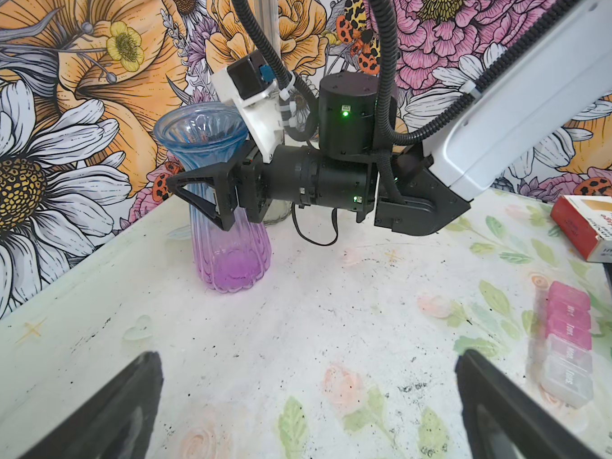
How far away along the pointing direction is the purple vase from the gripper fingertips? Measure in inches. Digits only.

10.3

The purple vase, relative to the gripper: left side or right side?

left

